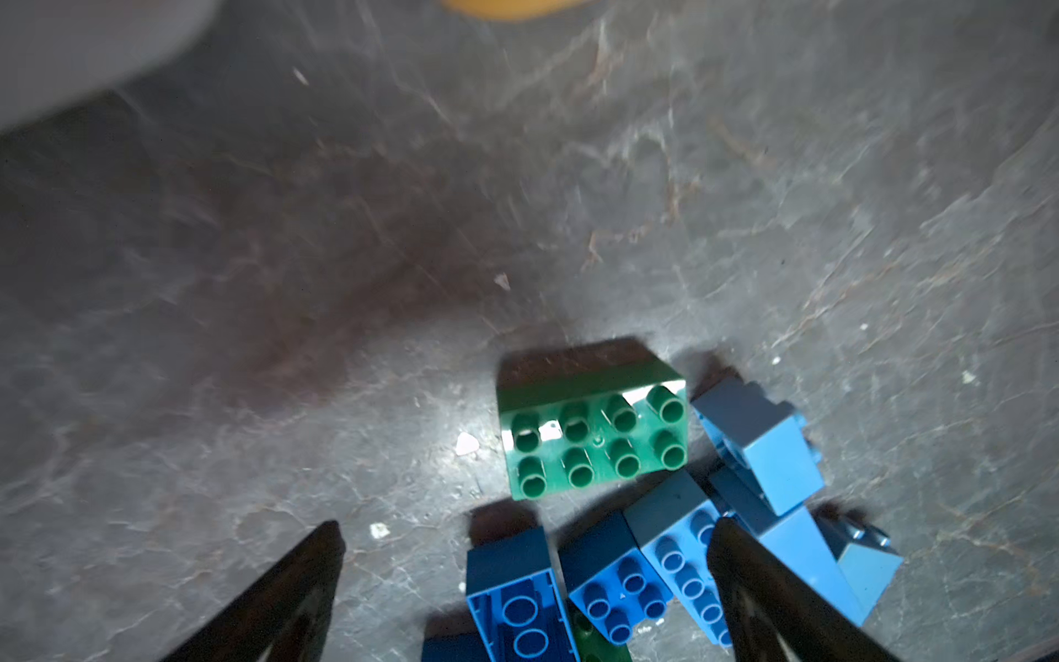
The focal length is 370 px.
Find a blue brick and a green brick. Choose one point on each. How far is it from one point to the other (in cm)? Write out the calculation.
Blue brick: pixel (513, 589), depth ≈ 13.8 cm
Green brick: pixel (593, 428), depth ≈ 12.3 cm
Difference across the image ≈ 6.5 cm
Depth difference = 13.8 - 12.3 = 1.5 cm
Distance = √(difference across the image² + depth difference²) = √(6.5² + 1.5²) = 6.7 cm
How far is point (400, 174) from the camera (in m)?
0.12
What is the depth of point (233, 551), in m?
0.14
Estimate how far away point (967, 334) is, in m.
0.16
